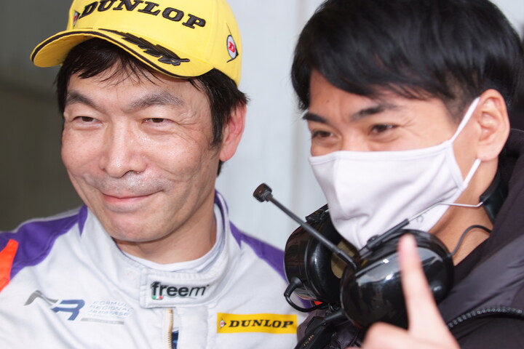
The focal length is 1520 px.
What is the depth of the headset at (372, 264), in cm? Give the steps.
Edges: (253, 192), (461, 243)
Physical size ≈ 18.5 cm
Apparent size = √((461 - 253)² + (243 - 192)²) = 214 px
Distance = focal length × physical size / apparent size = 1520 × 18.5 / 214 = 131.4 cm
